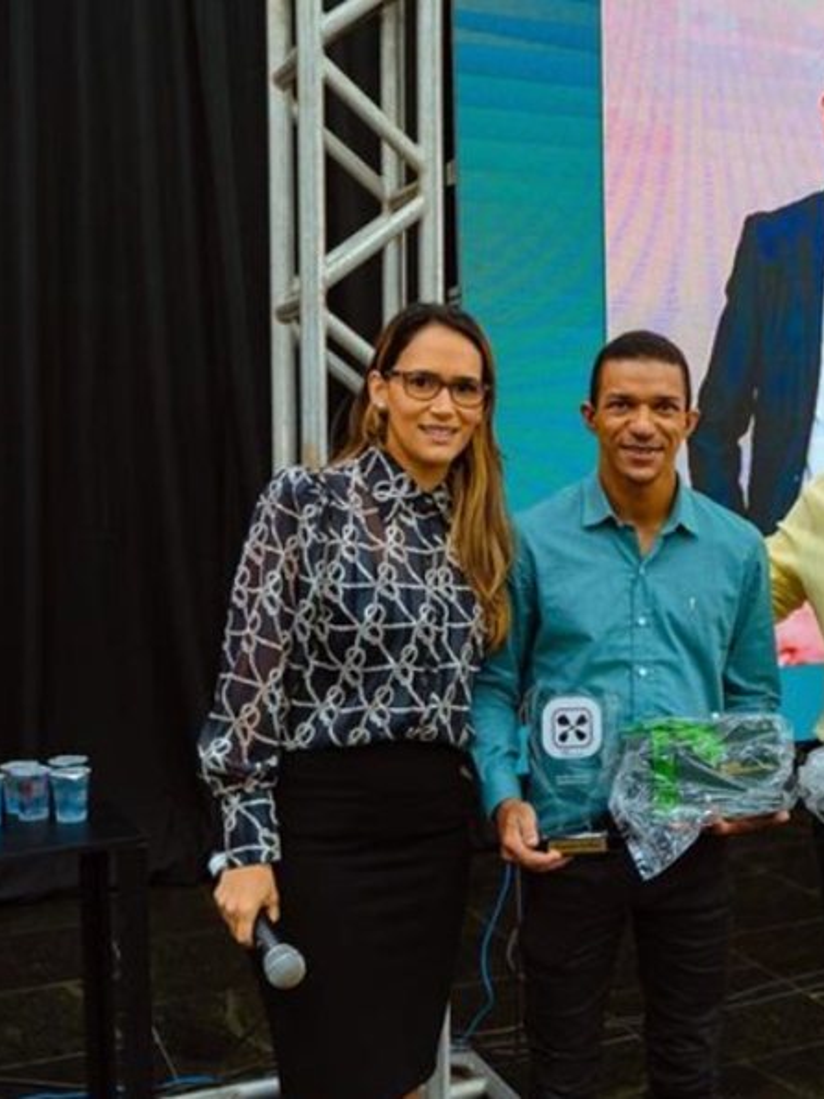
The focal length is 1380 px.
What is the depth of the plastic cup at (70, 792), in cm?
228.3
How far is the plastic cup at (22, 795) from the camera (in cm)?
229.3
